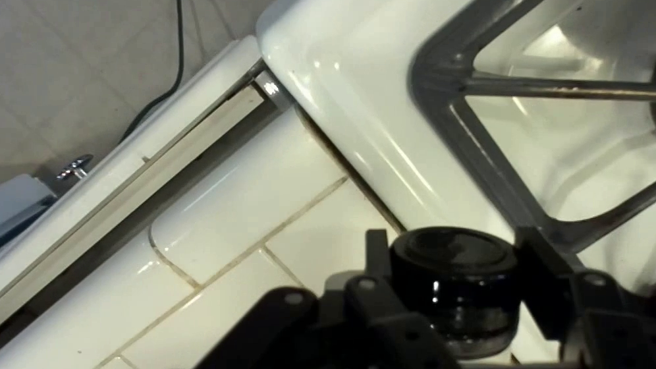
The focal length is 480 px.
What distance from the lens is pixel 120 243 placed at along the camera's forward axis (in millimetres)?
286

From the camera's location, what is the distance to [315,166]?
0.236 metres

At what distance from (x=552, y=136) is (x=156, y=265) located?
22.2cm

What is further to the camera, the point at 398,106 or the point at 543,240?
the point at 398,106

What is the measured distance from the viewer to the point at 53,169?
4.128 feet

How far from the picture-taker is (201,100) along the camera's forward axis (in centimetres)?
28.9

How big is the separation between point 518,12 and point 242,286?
0.628ft

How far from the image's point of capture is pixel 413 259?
0.471 ft

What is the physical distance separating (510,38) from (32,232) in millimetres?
313

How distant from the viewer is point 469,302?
0.133m

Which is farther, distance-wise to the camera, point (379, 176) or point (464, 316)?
point (379, 176)

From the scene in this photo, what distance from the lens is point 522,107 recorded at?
247 millimetres

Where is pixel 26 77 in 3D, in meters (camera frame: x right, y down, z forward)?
(-0.693, -0.247, 1.187)

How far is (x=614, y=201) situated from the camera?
0.262 m

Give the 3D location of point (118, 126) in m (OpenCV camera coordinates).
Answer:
(-0.499, -0.137, 1.207)

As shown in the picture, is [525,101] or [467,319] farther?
[525,101]

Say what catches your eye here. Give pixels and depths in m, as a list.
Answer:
- bottle (456, 308): 0.134 m
- drawer (172, 156): 0.313 m

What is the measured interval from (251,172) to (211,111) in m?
0.088
